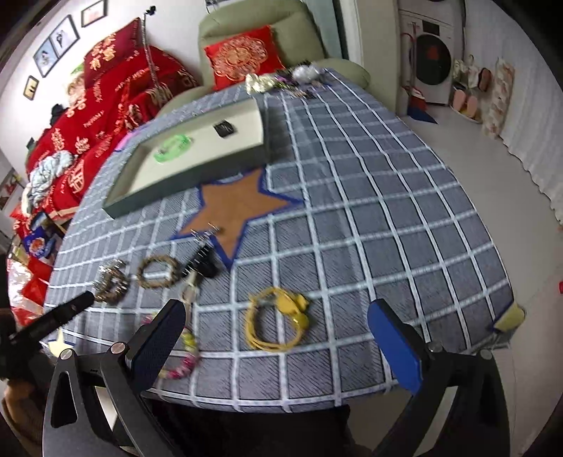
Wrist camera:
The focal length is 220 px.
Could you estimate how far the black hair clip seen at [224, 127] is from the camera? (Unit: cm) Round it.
Around 35 cm
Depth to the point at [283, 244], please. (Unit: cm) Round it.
Around 20 cm
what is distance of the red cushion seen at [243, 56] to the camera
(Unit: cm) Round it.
Around 84 cm
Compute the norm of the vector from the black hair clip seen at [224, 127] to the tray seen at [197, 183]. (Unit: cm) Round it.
Around 15 cm
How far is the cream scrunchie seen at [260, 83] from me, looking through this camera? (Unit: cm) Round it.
Around 43 cm
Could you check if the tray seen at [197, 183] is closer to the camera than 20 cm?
No
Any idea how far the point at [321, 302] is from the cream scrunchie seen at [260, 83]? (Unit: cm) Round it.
Around 51 cm
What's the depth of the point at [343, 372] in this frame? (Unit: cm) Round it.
Around 13 cm
